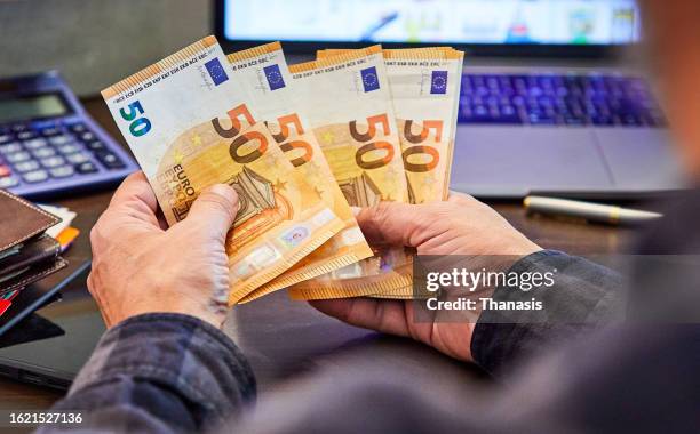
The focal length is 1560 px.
Question: i need the depth for the shirt cuff @ [174, 361]
[centimeters] No need to be exact. Reply in plain English.
Answer: The shirt cuff @ [174, 361] sits 88 centimeters from the camera.

Question: Which of the point at [300, 363] and the laptop keyboard @ [558, 101] is at the greater distance from the camera? Reply in plain English.
Answer: Measured from the camera, the farther of the point at [300, 363] and the laptop keyboard @ [558, 101] is the laptop keyboard @ [558, 101].

Question: Judge whether the pen @ [588, 210] lies more than 80 centimeters away from the camera.
Answer: Yes.

Question: Quick one: depth of the 50 euro banknote @ [219, 151]? [centimeters] No need to be exact. Reply in plain English.
Answer: In this image, the depth of the 50 euro banknote @ [219, 151] is roughly 105 centimeters.

Question: farther from camera: the point at [55, 143] or the point at [450, 345]? Reply in plain English.
Answer: Measured from the camera, the farther of the point at [55, 143] and the point at [450, 345] is the point at [55, 143].

